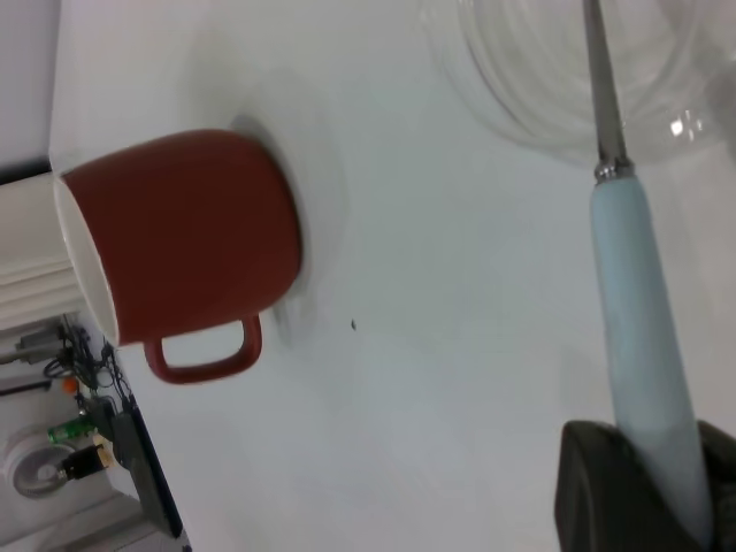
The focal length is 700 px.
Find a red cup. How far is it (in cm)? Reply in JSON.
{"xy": [179, 223], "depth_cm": 28.8}
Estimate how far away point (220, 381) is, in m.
0.53
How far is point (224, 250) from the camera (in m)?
0.30
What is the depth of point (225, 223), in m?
0.30
